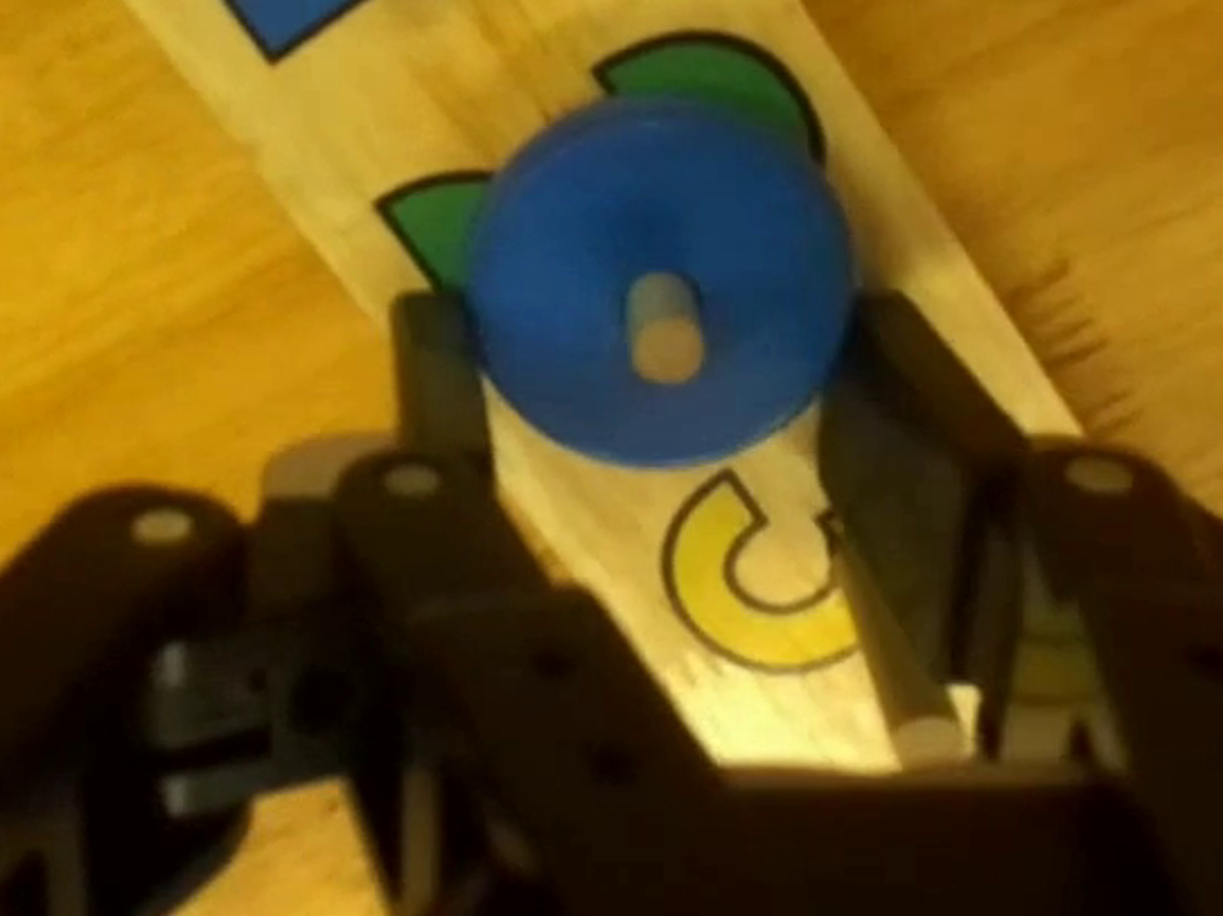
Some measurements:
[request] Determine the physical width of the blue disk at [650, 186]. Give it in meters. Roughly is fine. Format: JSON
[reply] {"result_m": 0.04}
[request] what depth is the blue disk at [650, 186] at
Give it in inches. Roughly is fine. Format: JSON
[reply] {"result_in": 6}
